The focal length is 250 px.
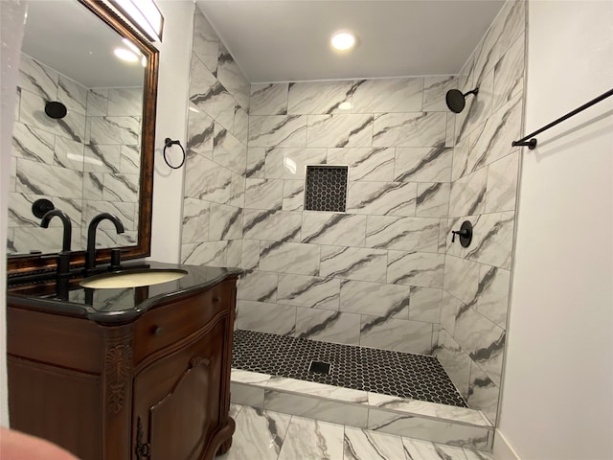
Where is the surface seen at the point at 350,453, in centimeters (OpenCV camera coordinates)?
(22, 113, 125)

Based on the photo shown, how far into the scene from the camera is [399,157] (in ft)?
7.01

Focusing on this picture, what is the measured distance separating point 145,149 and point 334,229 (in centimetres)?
151

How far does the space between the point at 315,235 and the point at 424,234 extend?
0.94 meters

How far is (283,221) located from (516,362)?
1.81m

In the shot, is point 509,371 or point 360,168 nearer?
point 509,371

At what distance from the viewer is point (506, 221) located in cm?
130

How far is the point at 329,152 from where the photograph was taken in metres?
2.24

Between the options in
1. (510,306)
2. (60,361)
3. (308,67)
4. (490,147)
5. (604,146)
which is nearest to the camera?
(60,361)

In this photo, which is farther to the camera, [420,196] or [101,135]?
[420,196]

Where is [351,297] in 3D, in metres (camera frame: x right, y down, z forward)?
(0.41, 0.60, 2.22)

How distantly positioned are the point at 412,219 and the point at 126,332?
2062 millimetres

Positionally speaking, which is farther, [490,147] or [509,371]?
[490,147]

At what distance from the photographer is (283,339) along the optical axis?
225 cm

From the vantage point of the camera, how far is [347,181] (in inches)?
87.8

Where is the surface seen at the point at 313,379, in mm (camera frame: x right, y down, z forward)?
(49, 1006, 1678)

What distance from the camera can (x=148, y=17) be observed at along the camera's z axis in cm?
111

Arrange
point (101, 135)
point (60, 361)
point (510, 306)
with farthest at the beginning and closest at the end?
1. point (510, 306)
2. point (101, 135)
3. point (60, 361)

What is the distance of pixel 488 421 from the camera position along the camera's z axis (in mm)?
1335

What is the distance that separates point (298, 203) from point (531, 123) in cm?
162

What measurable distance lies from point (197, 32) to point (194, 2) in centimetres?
15

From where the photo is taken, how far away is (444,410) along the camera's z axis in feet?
4.63

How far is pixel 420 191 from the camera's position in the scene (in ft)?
6.92
